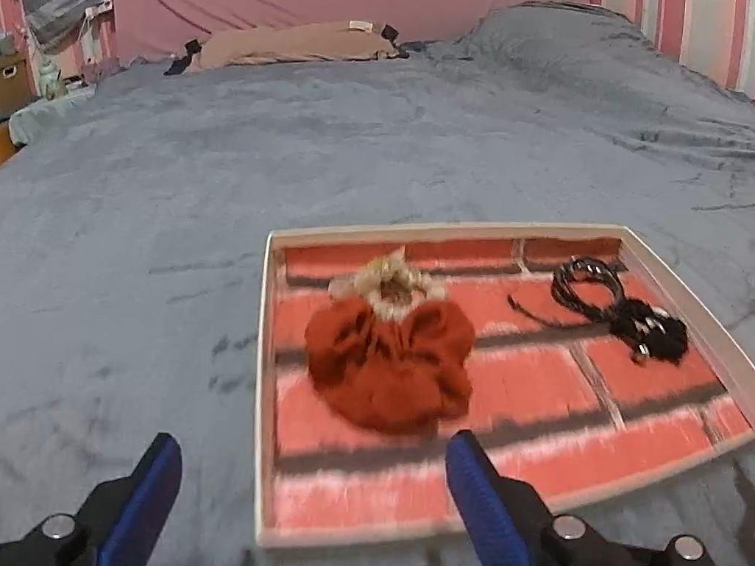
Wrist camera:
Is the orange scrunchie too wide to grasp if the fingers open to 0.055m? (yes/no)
Yes
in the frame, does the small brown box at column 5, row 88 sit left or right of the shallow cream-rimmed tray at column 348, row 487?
left
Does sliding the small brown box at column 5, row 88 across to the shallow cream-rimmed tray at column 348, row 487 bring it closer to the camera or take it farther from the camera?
closer
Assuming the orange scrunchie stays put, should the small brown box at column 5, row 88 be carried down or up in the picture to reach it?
down
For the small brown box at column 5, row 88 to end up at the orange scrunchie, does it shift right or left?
right
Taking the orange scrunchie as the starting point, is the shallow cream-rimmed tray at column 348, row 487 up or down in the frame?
down
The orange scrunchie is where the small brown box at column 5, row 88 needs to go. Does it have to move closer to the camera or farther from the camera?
closer
